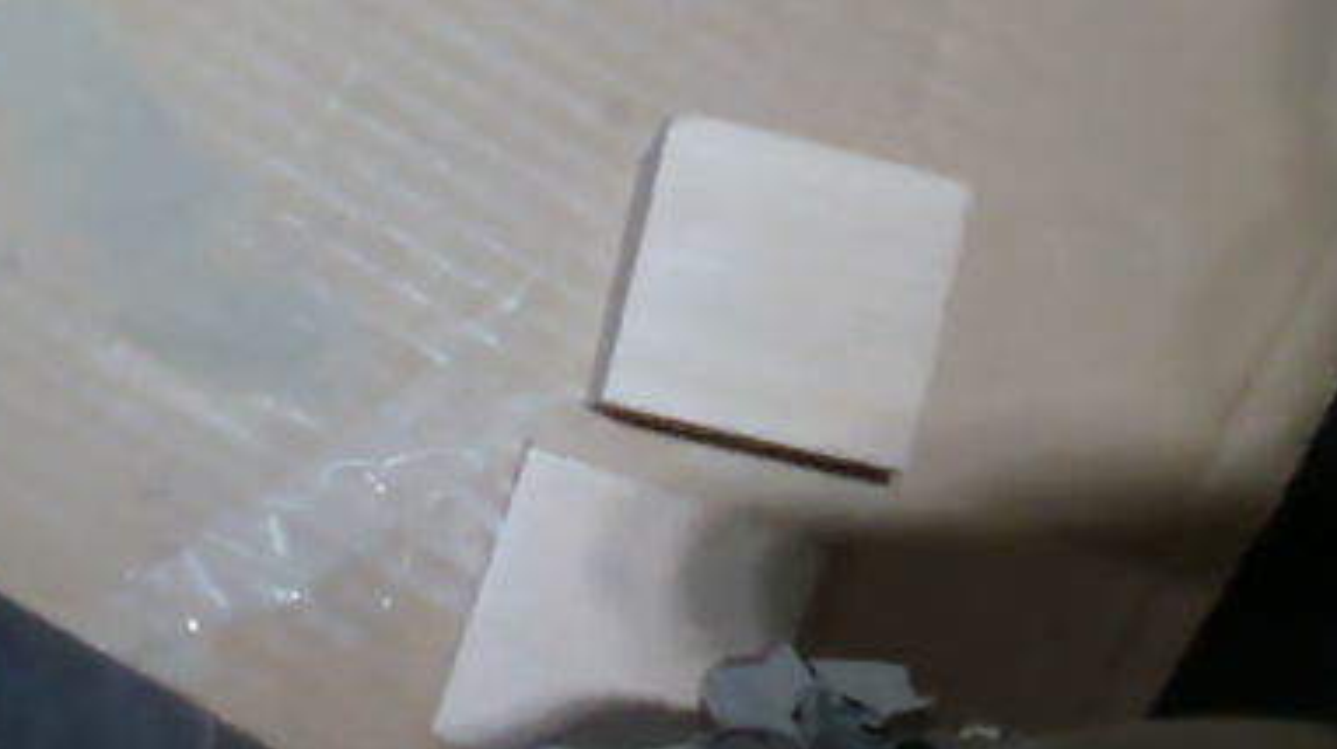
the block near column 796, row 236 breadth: 5.1 cm
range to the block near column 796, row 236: 25.2 cm
